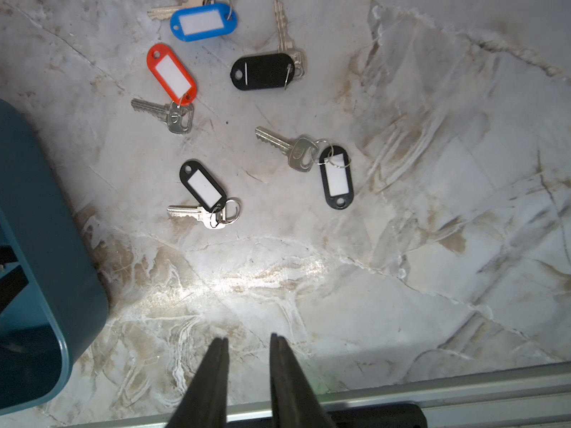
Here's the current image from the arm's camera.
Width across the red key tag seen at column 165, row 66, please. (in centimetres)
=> About 2.2 cm.
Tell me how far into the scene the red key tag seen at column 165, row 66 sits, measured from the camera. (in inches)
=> About 7.5 in.
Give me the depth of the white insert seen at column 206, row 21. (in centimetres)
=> About 17.5 cm.
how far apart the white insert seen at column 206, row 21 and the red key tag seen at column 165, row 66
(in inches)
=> About 1.7 in.
